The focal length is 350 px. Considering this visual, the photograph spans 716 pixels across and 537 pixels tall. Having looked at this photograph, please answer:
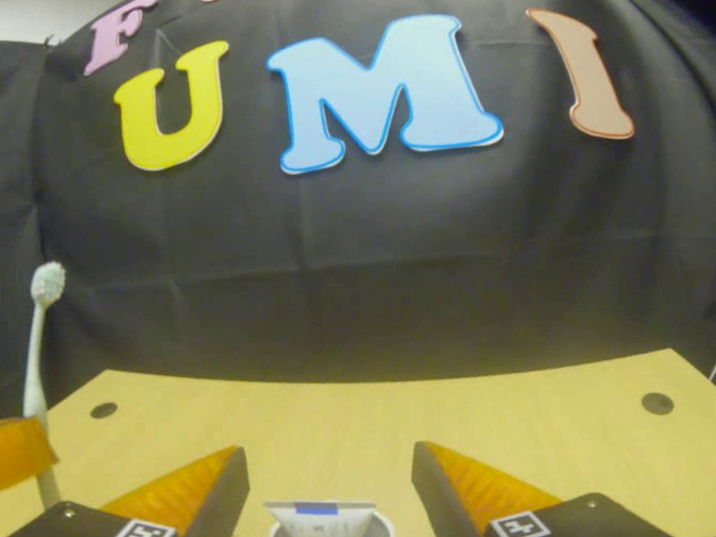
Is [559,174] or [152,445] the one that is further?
[559,174]

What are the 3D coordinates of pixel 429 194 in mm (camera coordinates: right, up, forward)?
(105, 123, 479)

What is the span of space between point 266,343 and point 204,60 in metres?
0.658

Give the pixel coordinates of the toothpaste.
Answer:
(325, 535)

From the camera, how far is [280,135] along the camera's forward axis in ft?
1.685

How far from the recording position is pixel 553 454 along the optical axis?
26.0 centimetres

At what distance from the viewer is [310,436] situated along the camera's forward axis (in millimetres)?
357

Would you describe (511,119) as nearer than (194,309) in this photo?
Yes

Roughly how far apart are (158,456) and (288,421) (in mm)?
185

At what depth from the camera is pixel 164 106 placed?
53.9cm

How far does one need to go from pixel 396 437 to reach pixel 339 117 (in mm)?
511

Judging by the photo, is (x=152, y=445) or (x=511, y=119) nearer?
(x=152, y=445)

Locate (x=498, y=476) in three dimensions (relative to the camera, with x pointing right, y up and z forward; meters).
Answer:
(0.055, -0.086, 0.097)

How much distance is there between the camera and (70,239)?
61.8cm

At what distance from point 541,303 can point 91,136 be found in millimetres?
994

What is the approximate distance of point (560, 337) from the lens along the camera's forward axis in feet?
1.549

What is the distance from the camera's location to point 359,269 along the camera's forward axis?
1.727 feet

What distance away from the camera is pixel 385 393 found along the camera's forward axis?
442 mm
